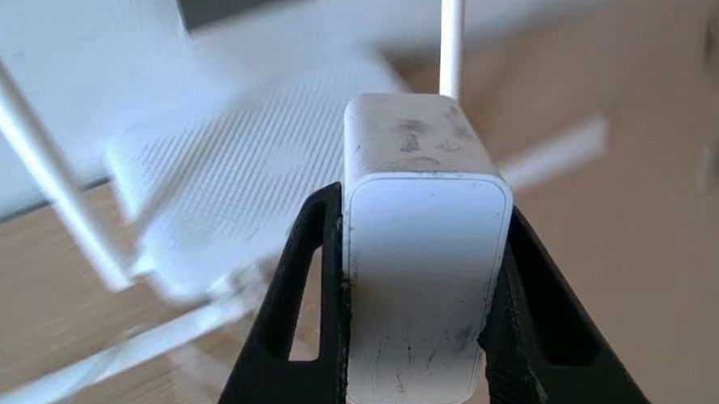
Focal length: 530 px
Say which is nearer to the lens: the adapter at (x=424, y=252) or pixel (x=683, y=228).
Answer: the adapter at (x=424, y=252)
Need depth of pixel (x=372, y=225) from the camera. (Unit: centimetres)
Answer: 9.1 cm
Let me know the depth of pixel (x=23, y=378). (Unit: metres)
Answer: 0.298 m
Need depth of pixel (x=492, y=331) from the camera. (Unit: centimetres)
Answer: 9.8 cm
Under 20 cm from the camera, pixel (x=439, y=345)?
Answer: yes
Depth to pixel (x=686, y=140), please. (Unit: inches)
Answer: 16.4 in
